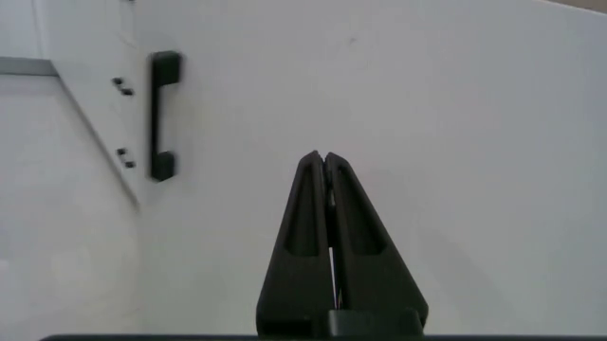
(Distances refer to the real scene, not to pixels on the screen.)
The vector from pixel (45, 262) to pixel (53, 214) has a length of 19.4cm.
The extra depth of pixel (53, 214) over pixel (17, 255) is 13.5cm.
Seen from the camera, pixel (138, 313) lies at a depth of 73.5cm.
